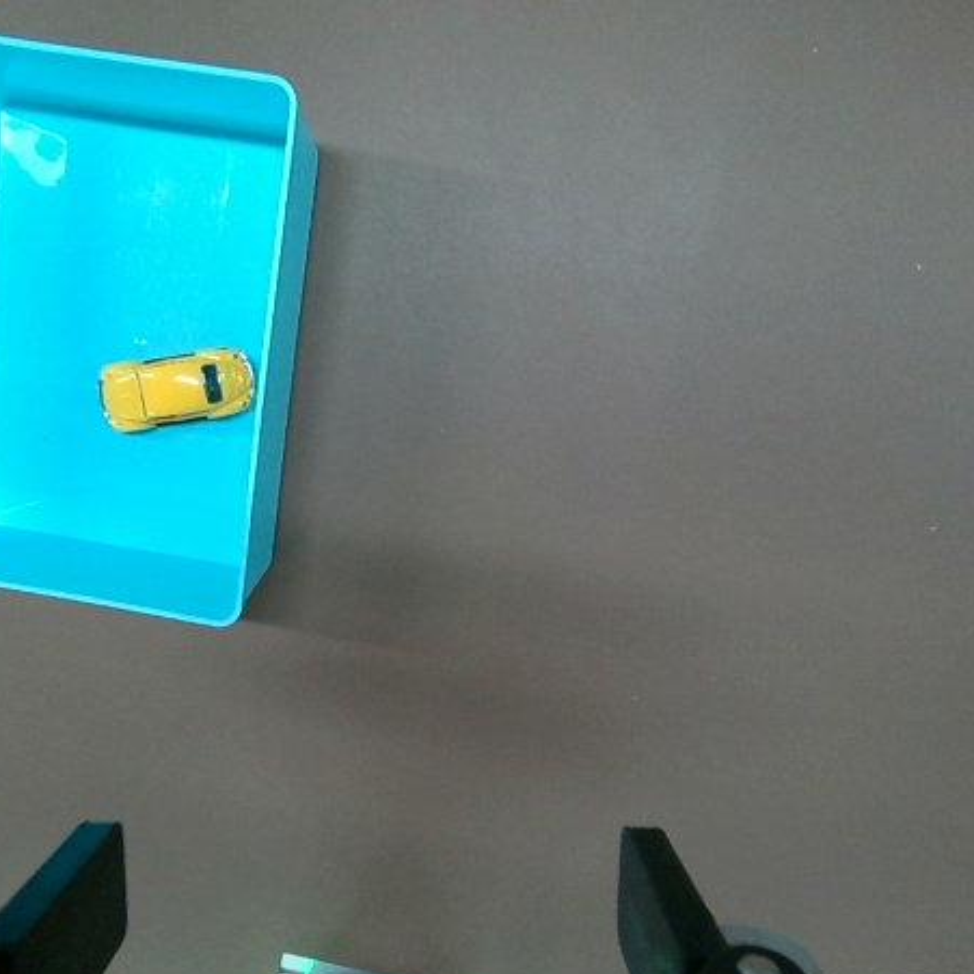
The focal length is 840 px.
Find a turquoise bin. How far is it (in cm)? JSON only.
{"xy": [89, 210], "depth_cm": 57.7}
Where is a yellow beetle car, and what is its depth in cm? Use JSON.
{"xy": [147, 394], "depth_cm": 56.0}
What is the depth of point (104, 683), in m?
0.650
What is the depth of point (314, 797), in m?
0.656
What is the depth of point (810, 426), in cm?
56.5
